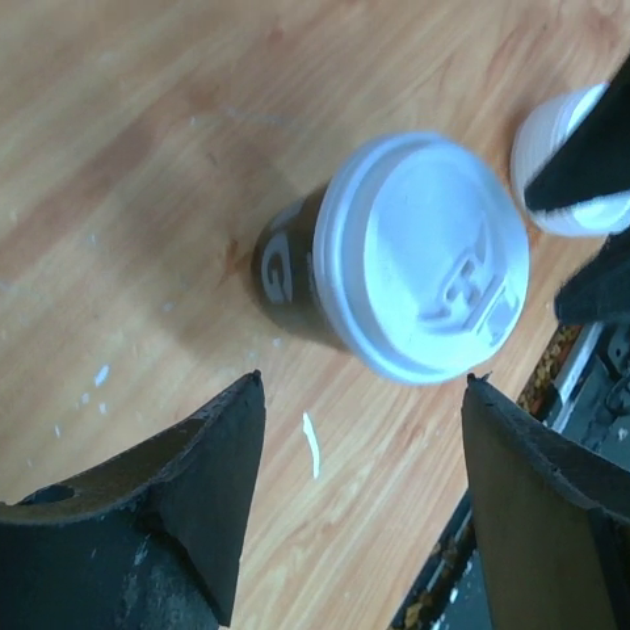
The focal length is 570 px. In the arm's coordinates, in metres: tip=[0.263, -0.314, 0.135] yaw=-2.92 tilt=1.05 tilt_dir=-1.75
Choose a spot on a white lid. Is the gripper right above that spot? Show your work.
White lid: pixel (421, 239)
Spot straight below the gripper: (204, 366)
Gap right in the image ≈ 0.038 m
Gap up in the image ≈ 0.047 m
Image right, in the arm's axes = (cos(yaw), sin(yaw)) = (cos(-2.92), sin(-2.92)) = (-0.976, -0.220)
Image up, in the arm's axes = (-sin(yaw), cos(yaw)) = (0.220, -0.976)
Move = gap right · image right + gap up · image up = 0.038 · (-0.976, -0.220) + 0.047 · (0.220, -0.976) = (-0.027, -0.054) m
Goal = tip + move = (0.263, -0.314) + (-0.027, -0.054) = (0.236, -0.368) m
Length of the move = √((-0.027)² + (-0.054)²) = 0.060 m
Lined up (within 0.02 m)? 0.060 ≥ 0.02, so no
